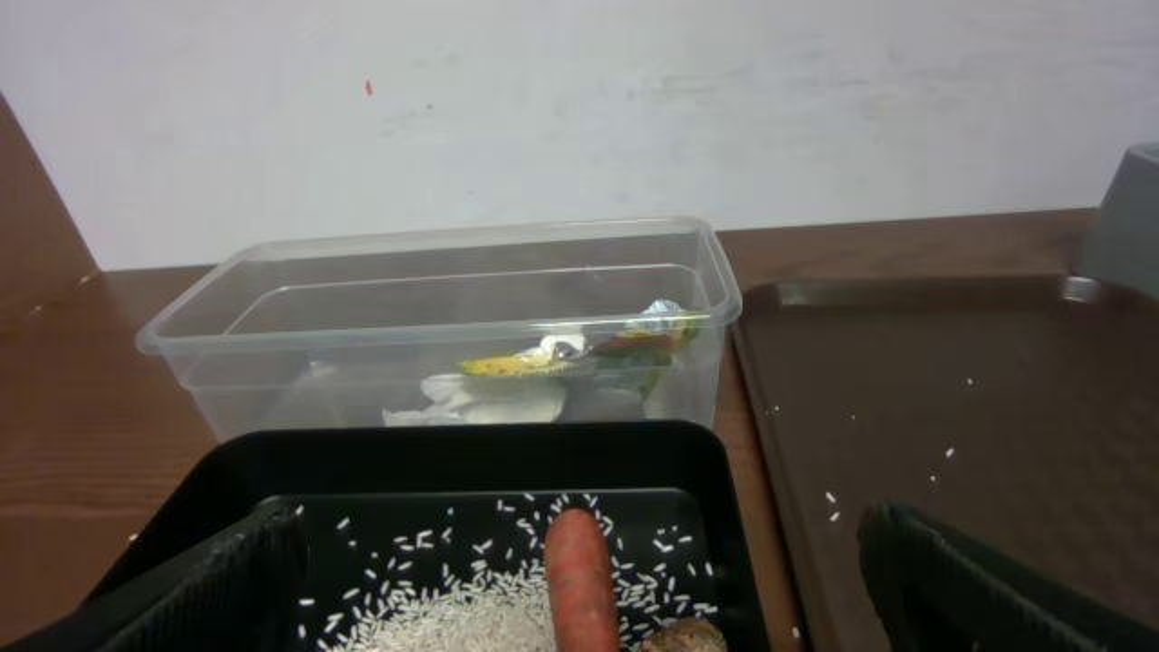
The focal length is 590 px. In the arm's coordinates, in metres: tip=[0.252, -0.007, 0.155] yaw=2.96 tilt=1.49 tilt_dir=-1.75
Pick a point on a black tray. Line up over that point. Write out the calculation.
Black tray: at (381, 477)
Where the gripper would land: below the image
Gap right in the image ~ -0.119 m
Gap up in the image ~ 0.169 m
Image right, in the arm's axes = (cos(yaw), sin(yaw)) = (cos(2.96), sin(2.96)) = (-0.984, 0.181)
Image up, in the arm's axes = (-sin(yaw), cos(yaw)) = (-0.181, -0.984)
Move = gap right * image right + gap up * image up = -0.119 * (-0.984, 0.181) + 0.169 * (-0.181, -0.984) = (0.087, -0.188) m
Goal = tip + move = (0.252, -0.007) + (0.087, -0.188) = (0.339, -0.195) m
Length of the move = sqrt(0.087**2 + (-0.188)**2) = 0.207 m
Lined up before moving (within 0.02 m)? 0.207 >= 0.02, so no
